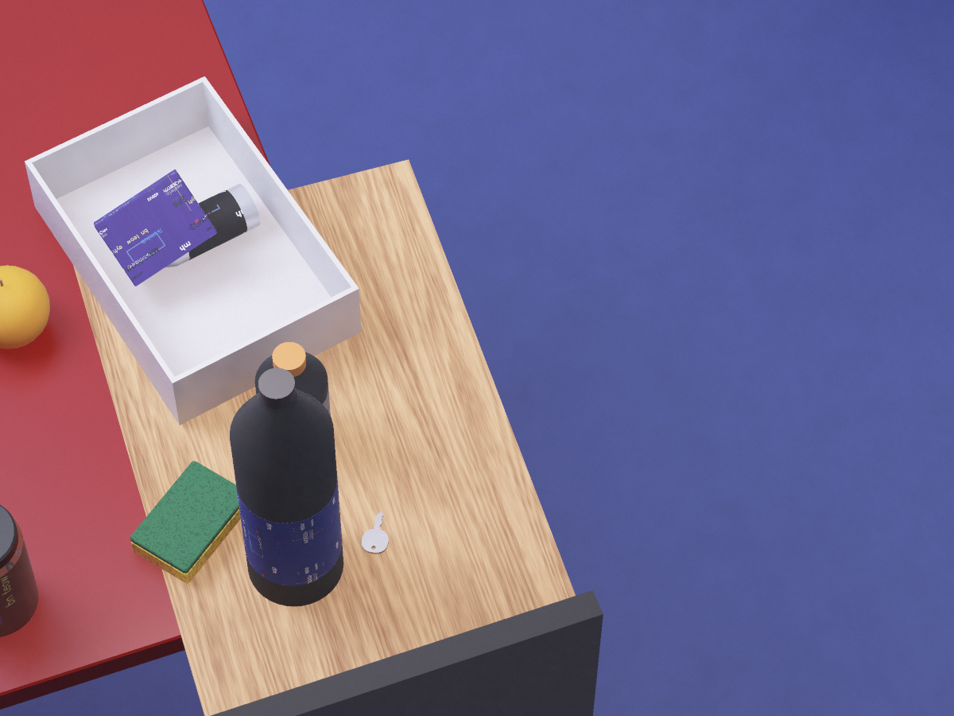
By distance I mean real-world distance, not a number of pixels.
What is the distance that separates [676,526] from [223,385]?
1071 mm

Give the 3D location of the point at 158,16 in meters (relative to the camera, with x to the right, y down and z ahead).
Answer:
(-0.333, -0.357, 2.792)

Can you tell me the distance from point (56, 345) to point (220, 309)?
0.531ft

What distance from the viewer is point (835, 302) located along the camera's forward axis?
11.915ft

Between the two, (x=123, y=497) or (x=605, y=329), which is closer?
(x=123, y=497)

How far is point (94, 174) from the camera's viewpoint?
266.5cm

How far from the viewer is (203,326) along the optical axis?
2.580 m

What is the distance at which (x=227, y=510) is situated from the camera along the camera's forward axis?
244.3cm

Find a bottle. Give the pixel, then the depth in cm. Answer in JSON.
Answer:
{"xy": [288, 492], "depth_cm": 224.5}

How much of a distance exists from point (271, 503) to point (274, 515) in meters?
0.020

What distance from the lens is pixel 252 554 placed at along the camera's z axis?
2.371 metres

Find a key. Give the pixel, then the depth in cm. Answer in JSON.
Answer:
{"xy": [375, 538], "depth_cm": 245.5}

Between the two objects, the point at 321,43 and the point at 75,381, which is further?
the point at 321,43

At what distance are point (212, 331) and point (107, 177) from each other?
21.6cm

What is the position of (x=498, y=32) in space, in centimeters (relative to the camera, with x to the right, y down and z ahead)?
(3.2, -47.4, 388.3)

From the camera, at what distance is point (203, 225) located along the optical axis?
2.554 m

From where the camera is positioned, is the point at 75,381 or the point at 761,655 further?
the point at 761,655

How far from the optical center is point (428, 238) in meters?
2.641

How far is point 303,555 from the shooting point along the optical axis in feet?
7.686
